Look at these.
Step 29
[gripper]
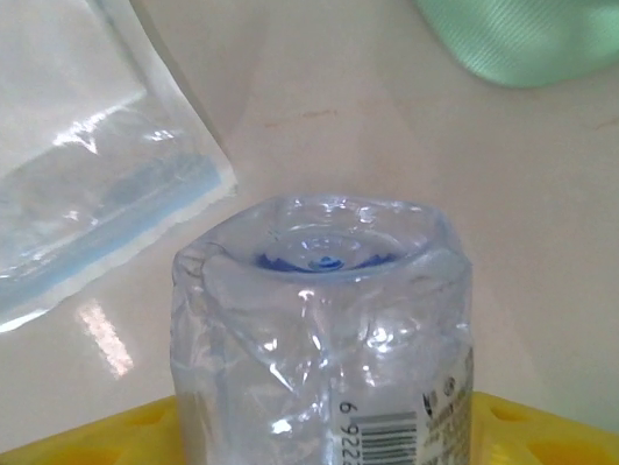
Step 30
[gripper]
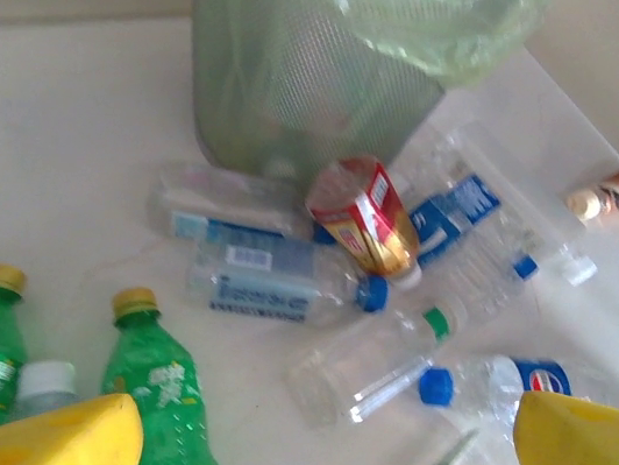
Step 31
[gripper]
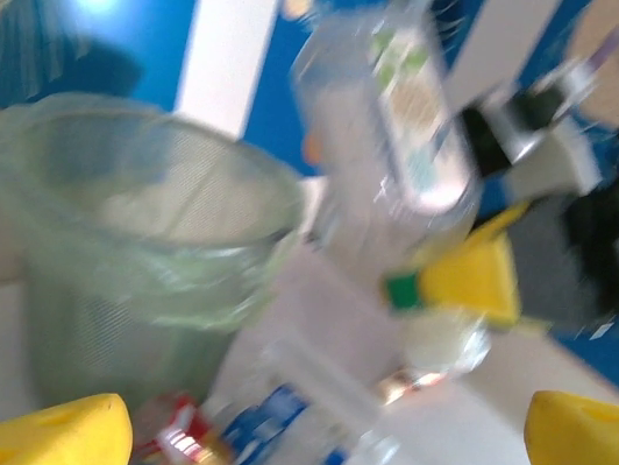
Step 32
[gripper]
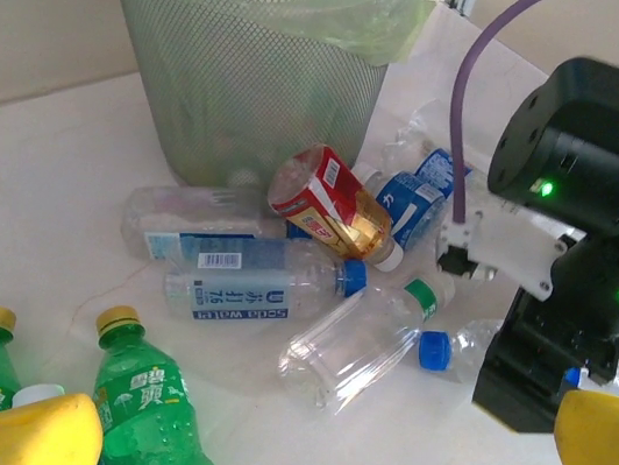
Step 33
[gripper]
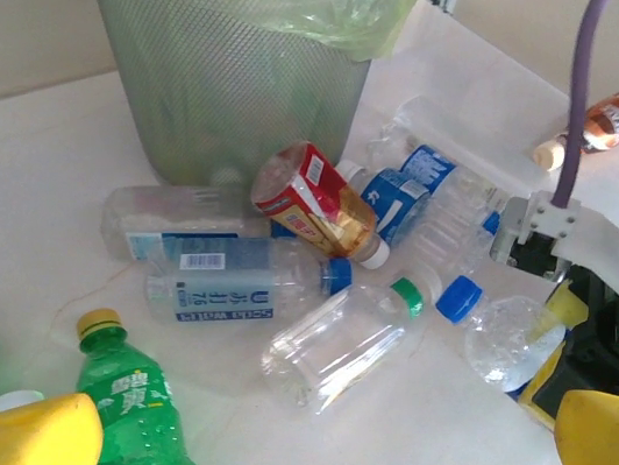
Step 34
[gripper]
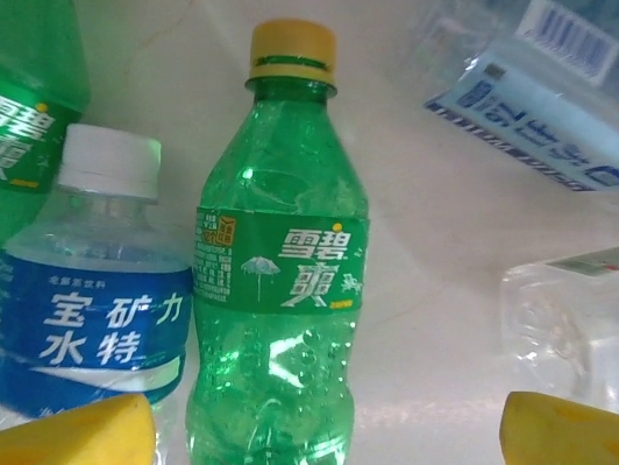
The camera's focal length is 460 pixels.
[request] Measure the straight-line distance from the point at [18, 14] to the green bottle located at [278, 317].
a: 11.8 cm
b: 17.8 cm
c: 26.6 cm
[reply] a
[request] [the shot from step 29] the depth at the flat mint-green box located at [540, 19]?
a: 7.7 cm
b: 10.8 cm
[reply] b
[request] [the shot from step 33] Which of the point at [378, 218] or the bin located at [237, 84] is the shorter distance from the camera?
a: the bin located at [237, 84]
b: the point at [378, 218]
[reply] a
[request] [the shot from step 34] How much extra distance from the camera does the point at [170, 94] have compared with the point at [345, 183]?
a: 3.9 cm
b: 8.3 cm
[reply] a
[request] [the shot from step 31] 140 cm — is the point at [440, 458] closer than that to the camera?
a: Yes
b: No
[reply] a
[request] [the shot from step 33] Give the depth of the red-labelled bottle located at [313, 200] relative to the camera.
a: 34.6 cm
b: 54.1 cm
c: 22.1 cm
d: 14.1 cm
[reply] a
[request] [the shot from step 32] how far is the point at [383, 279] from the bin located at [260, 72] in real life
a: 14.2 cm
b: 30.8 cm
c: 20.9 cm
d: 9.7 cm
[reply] c
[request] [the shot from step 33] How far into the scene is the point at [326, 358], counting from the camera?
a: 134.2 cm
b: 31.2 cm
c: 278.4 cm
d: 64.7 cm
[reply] b
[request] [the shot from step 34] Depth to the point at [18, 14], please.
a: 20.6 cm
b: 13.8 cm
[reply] b
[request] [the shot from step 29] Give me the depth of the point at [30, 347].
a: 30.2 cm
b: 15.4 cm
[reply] b
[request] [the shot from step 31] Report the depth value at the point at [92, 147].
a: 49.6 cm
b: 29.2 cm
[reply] a
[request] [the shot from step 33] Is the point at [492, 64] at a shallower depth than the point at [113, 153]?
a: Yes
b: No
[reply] b
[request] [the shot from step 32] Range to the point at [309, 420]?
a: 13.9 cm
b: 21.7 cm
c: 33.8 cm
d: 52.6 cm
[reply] c
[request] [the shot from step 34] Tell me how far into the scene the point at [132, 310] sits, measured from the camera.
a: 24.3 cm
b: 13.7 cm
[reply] b
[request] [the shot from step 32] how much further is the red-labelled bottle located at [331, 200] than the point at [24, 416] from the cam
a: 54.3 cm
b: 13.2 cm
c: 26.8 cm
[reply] c
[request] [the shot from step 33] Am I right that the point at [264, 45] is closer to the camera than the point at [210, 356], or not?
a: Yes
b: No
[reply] a
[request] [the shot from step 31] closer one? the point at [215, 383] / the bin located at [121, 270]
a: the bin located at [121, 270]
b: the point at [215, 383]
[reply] a
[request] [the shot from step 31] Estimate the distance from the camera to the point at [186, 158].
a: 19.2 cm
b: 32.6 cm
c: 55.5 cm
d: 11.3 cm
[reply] c
